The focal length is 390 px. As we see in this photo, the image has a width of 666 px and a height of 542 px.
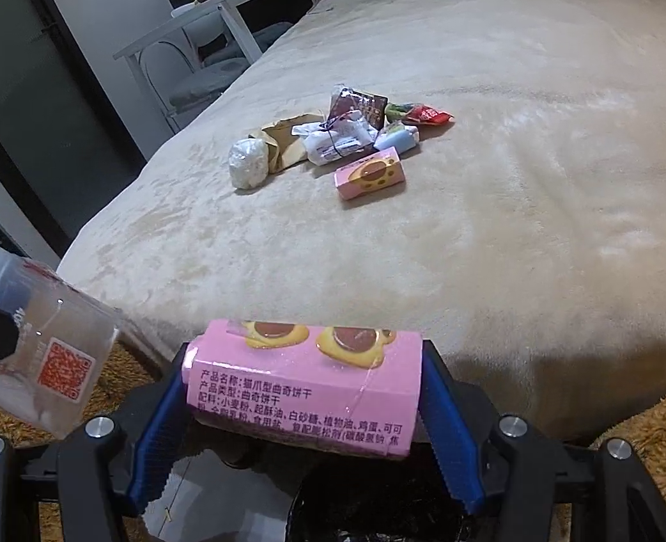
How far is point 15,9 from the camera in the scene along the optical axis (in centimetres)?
96.8

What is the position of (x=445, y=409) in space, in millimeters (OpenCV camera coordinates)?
(28, 34, 90)

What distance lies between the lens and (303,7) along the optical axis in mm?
1781

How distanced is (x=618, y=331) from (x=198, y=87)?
1632 millimetres

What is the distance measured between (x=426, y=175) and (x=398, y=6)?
3.134 feet

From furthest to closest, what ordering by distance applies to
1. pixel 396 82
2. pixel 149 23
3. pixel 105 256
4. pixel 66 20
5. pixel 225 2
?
pixel 149 23
pixel 66 20
pixel 225 2
pixel 396 82
pixel 105 256

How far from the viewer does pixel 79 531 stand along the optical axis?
44mm

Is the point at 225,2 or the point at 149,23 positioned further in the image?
the point at 149,23

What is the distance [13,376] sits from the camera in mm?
105

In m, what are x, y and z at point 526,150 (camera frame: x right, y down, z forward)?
(0.180, -0.107, 0.318)

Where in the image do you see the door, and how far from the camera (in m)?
(8, 40), 0.988 m

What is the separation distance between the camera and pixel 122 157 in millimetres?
1669

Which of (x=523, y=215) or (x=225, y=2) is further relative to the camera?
(x=225, y=2)

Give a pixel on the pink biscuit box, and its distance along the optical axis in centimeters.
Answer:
(305, 382), 9.9 centimeters

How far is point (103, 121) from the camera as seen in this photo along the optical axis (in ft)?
5.066

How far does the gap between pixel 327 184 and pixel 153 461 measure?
1.128 feet

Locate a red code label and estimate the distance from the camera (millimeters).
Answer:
(66, 370), 120 millimeters

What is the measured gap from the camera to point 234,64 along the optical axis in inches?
57.42

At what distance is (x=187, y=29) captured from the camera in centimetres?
165.4

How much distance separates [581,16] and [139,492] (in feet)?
2.869
